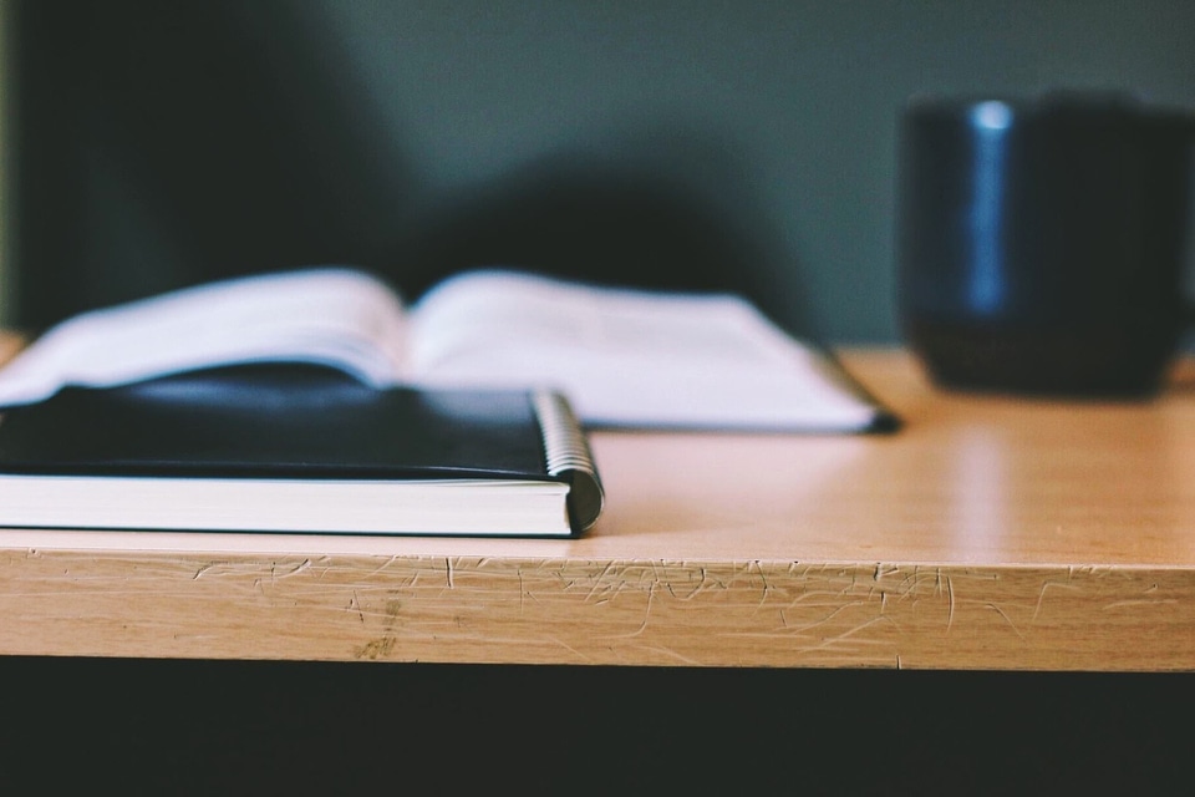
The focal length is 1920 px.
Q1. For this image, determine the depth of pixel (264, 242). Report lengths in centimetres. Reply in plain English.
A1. Maybe 77.9 cm.

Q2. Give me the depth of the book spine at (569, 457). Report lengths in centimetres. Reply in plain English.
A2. Roughly 43.9 cm from the viewpoint.

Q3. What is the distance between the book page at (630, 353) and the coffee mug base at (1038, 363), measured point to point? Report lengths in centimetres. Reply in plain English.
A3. Around 14.1 cm.

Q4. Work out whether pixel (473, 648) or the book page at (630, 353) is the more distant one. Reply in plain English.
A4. The more distant is the book page at (630, 353).

